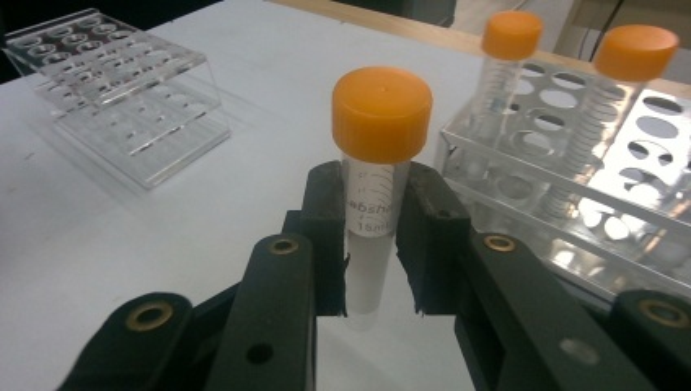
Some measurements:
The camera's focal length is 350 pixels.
Input: Compared with the surface at 465,170, is the surface at 452,253 closer to the camera?
Output: yes
Input: How far from the camera would you say the surface at 688,204 is? Give it in inches. Round it.
Output: about 6 inches
Input: Which is further into the scene, the surface at 119,142 or the surface at 310,215?
Output: the surface at 119,142
Input: Find the distance between the surface at 240,197 and the camera. Give it in inches. Round it.
Output: about 10 inches
Input: Tell me the distance from the camera to the surface at 690,183. Give it in inches. Round it.
Output: about 6 inches
Input: Distance of the surface at 310,215 relative to the surface at 119,142? Give it in inches. Round it.
Output: about 9 inches
